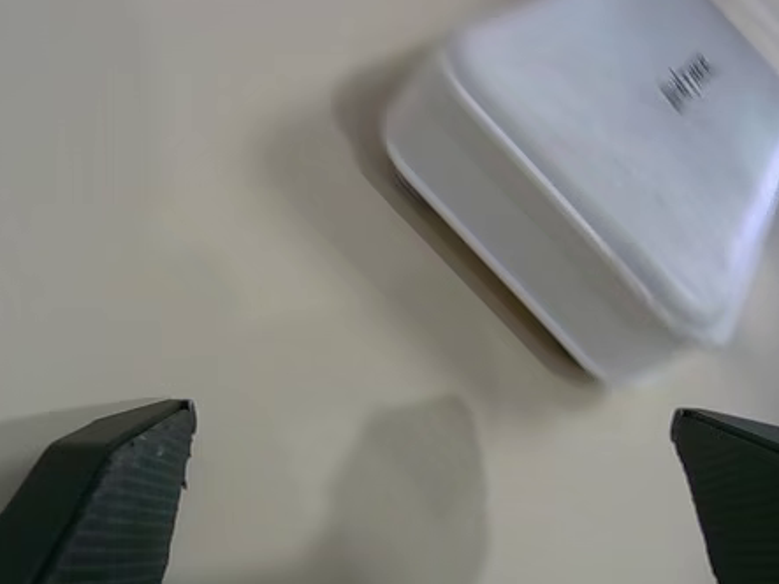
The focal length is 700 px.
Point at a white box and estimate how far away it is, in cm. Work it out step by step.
Location: (600, 132)
Edge pixels: (491, 19), (747, 290)
Span in the image = √((747 - 491)² + (290 - 19)²) = 373 px
Physical span ≈ 7.4 cm
Depth = focal length × physical span / span in the image = 700 × 7.4 / 373 = 13.9 cm
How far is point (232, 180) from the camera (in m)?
0.122
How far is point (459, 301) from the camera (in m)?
0.139
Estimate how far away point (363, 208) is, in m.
0.136
